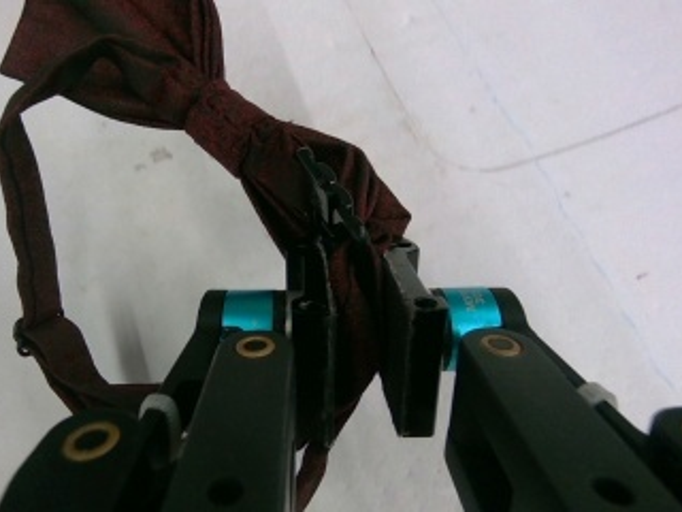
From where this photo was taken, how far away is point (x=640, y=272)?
From the lens, point (x=640, y=272) is about 17.5cm away.
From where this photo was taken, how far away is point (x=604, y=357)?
From the lens, point (x=604, y=357) is about 16.6cm away.
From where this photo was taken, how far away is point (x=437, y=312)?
From the lens, point (x=437, y=312) is about 7.6cm away.
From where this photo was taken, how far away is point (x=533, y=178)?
From the lens, point (x=533, y=178) is about 18.6cm away.
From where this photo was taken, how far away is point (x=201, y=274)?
From the lens, point (x=201, y=274) is about 17.0cm away.
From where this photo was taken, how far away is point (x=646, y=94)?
From the lens, point (x=646, y=94) is about 19.9cm away.
